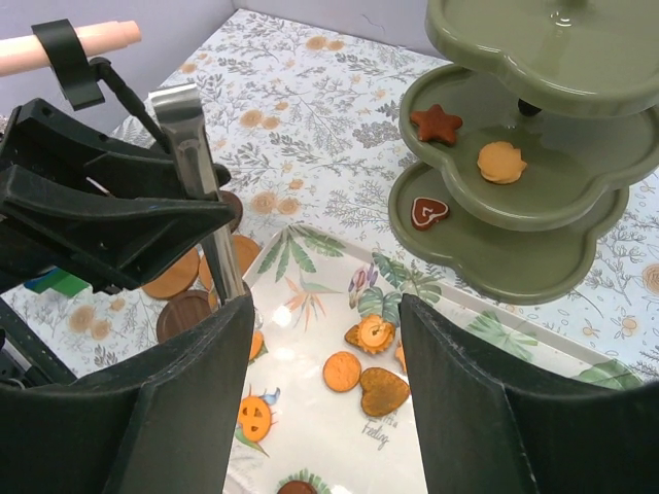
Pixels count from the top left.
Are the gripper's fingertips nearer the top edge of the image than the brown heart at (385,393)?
Yes.
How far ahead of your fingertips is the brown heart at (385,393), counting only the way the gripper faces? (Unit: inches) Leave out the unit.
3.0
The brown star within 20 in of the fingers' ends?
Yes.
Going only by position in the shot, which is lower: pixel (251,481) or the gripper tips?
Pixel (251,481).
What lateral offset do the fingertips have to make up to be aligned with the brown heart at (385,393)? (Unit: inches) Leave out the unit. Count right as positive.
2.3
